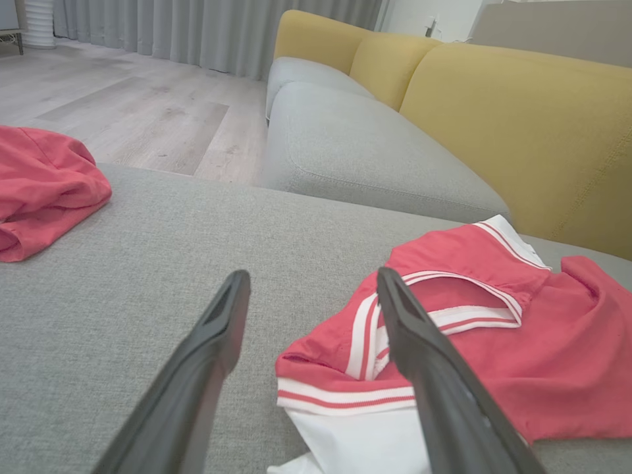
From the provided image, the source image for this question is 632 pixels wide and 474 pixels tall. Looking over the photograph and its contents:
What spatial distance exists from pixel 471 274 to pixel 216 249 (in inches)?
9.06

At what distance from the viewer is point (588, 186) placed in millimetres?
661

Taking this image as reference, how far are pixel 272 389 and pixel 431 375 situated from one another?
144 mm

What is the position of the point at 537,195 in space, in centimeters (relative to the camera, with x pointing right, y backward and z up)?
(51.5, -75.0, 9.7)

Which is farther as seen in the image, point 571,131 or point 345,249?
point 571,131

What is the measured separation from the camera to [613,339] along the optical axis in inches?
10.26

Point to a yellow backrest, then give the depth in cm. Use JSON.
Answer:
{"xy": [548, 132], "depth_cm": 75.4}

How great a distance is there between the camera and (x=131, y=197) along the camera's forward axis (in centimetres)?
33.3

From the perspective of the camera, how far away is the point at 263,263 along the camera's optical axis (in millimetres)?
281

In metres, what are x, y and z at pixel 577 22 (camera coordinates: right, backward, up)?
(0.885, -1.078, 0.727)

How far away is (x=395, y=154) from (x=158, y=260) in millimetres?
632

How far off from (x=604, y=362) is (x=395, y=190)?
1.532 feet

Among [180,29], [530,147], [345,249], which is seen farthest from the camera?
[180,29]

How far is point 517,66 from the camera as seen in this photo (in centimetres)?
91.8

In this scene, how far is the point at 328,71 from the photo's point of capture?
219.9cm

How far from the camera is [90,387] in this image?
0.543 ft

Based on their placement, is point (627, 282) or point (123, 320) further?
point (627, 282)

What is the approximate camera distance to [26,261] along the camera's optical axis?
227mm
